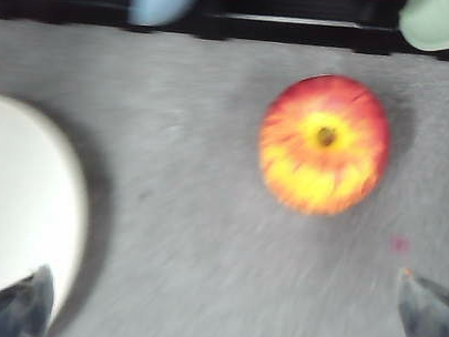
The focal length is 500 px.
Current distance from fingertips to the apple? I estimate 135 mm.
